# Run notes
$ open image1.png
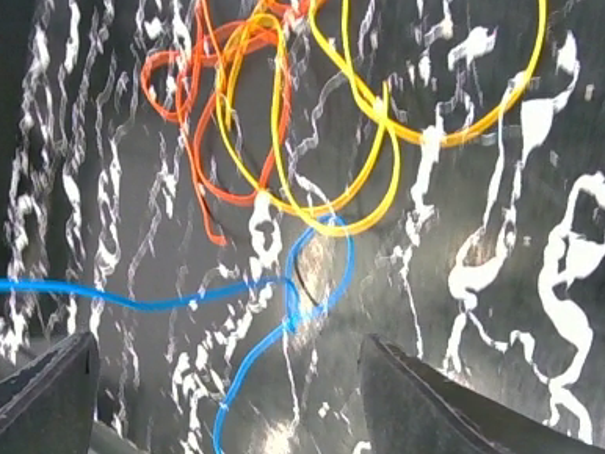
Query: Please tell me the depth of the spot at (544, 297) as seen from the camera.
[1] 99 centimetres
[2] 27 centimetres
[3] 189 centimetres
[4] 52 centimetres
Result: 2
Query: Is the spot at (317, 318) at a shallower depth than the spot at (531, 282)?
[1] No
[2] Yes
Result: 1
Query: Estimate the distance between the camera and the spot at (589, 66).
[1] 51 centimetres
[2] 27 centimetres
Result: 2
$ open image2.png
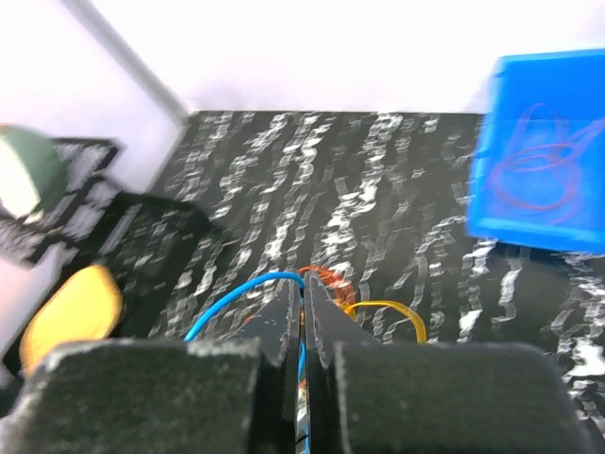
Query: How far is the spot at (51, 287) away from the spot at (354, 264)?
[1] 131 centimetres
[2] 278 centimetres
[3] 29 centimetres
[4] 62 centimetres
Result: 4
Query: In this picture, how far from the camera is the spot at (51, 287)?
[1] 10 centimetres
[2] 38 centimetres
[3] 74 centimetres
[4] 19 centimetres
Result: 3
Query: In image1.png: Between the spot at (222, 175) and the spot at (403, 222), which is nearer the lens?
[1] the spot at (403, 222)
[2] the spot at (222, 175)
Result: 1
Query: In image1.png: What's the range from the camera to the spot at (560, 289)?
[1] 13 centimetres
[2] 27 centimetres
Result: 2
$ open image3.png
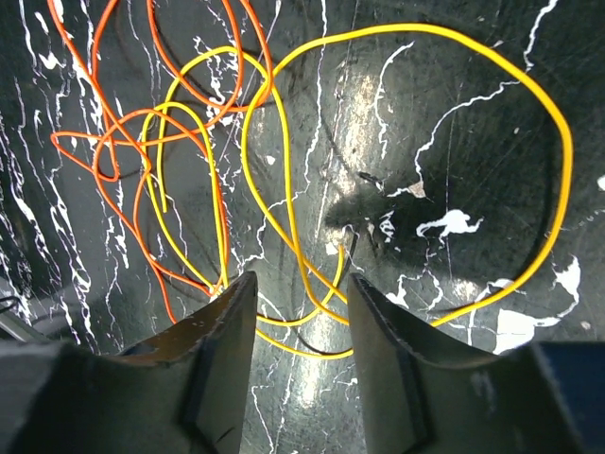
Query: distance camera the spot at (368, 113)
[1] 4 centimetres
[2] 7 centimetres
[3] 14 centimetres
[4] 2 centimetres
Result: 3
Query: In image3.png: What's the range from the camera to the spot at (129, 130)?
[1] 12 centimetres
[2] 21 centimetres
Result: 2
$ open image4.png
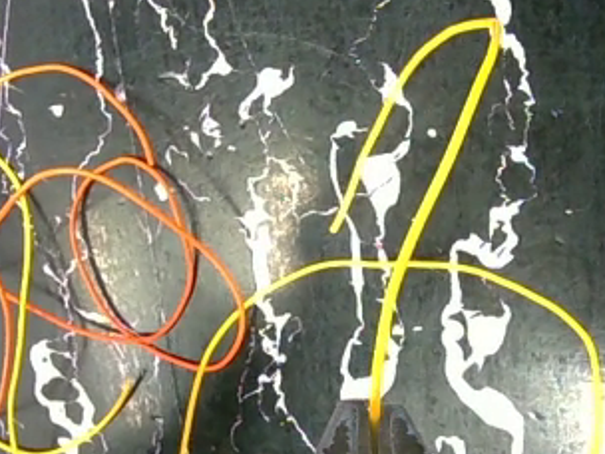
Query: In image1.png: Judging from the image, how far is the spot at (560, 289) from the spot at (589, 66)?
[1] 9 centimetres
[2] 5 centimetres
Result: 1
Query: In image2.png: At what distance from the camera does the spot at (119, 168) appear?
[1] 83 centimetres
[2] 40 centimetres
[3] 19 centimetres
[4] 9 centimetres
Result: 1
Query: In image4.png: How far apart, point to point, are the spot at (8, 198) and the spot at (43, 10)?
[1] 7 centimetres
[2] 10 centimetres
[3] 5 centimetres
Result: 1
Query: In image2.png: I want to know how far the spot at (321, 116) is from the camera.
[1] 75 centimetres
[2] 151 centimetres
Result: 1
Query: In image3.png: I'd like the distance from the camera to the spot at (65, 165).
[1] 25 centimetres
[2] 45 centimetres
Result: 1
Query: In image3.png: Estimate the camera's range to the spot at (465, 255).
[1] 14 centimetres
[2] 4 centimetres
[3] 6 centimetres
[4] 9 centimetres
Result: 1
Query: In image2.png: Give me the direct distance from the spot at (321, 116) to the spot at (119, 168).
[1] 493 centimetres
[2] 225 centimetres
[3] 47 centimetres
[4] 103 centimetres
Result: 3
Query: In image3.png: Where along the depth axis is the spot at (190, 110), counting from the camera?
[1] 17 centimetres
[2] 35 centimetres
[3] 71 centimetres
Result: 1
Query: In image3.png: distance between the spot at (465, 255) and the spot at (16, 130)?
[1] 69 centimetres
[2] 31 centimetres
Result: 2
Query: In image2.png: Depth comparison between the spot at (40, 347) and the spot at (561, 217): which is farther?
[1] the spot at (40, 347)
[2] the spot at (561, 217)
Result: 1
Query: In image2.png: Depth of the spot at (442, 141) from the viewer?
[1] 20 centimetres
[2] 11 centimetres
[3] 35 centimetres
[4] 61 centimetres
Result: 4
